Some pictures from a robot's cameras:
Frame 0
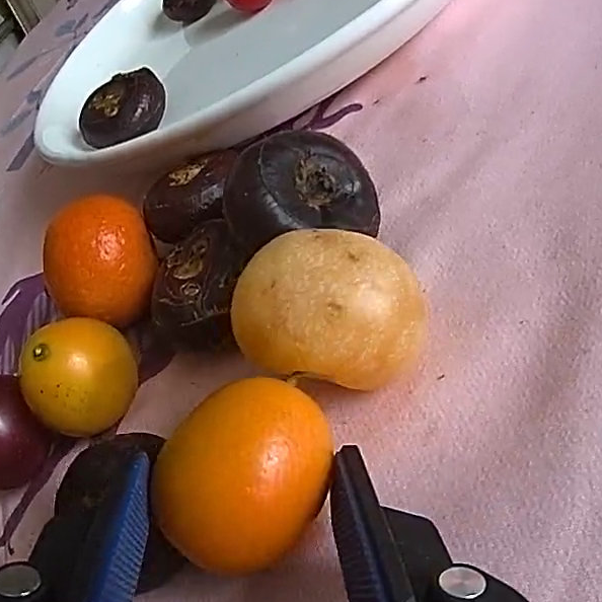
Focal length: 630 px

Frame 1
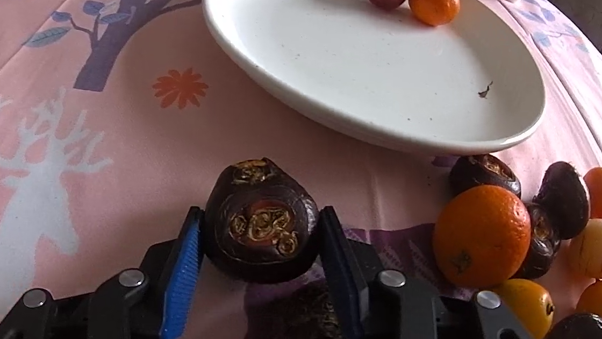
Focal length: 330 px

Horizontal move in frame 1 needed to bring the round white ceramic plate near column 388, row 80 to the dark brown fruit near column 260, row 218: left.
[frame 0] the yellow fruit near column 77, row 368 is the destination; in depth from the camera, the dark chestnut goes closer
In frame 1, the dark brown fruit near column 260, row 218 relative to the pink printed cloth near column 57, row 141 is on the right.
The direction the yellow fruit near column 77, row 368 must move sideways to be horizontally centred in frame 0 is right.
